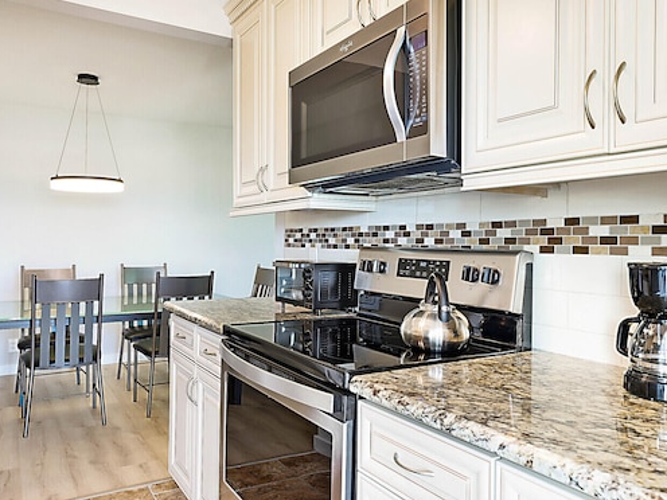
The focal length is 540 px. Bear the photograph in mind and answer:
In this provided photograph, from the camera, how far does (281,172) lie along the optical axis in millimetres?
2207

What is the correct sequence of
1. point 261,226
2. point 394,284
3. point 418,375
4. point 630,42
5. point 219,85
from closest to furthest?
point 630,42, point 418,375, point 394,284, point 219,85, point 261,226

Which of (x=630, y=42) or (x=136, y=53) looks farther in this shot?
(x=136, y=53)

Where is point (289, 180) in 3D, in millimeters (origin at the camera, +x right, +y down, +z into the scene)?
(-160, -254, 1992)

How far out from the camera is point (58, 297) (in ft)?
10.8

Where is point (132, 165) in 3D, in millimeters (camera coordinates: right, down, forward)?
(-1897, -794, 5109)

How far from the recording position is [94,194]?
4.92 m

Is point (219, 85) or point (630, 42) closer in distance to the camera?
point (630, 42)

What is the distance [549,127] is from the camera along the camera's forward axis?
3.71ft

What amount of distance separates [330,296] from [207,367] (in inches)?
20.7

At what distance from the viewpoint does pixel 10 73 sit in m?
3.72

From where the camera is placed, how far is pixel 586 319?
1.38m

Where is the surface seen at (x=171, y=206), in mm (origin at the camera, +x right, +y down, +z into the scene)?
(-1585, -428, 5304)

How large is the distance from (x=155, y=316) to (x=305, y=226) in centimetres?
143

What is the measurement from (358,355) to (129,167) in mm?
4336

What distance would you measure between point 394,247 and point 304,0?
3.19 feet

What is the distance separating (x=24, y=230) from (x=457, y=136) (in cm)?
441

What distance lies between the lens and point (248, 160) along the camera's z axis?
247 cm

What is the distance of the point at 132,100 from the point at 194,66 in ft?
3.65

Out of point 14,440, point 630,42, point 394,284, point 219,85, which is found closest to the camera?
point 630,42

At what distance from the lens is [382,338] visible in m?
1.65

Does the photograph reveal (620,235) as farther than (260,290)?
No

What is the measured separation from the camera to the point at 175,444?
234cm
